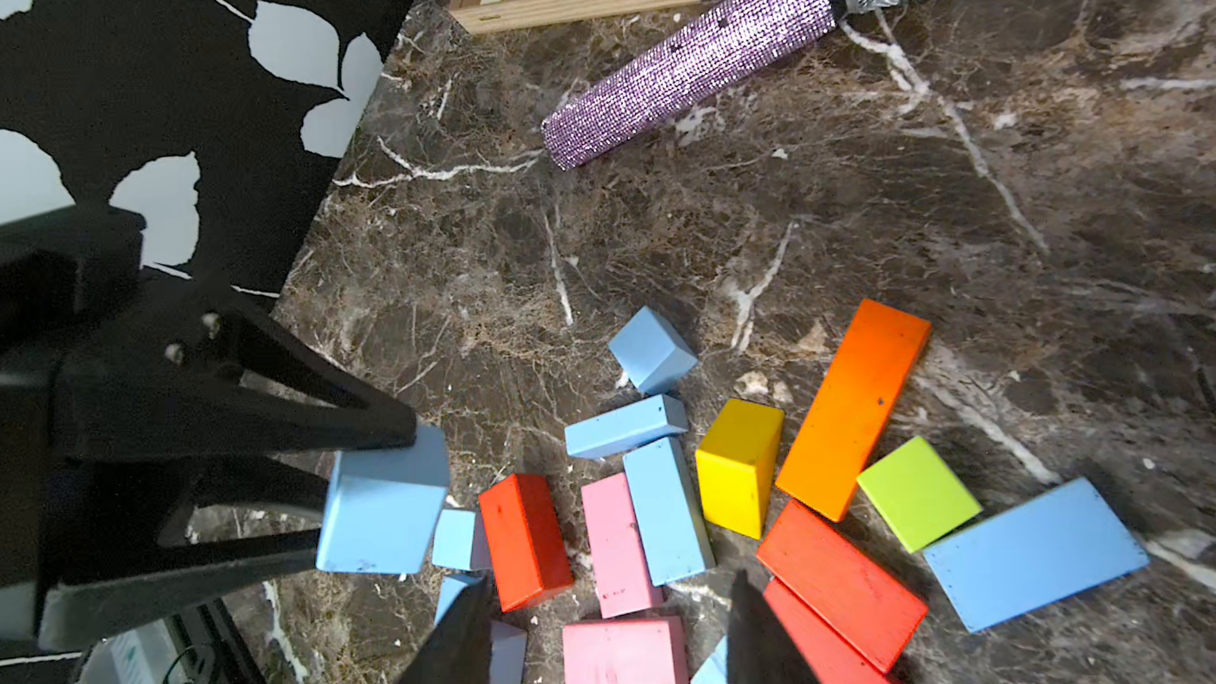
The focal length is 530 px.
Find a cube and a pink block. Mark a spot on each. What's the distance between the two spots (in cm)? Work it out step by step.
Cube: at (383, 501), depth: about 14.5 cm
Pink block: at (624, 657), depth: about 25.3 cm
Offset in the image plane: about 12.7 cm
Depth offset = 25.3 - 14.5 = 10.8 cm
Total distance = sqrt(offset in the image plane^2 + depth offset^2) = sqrt(12.7^2 + 10.8^2) = 16.7 cm
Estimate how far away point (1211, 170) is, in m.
0.203
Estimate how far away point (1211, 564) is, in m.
0.177
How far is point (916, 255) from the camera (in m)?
0.249
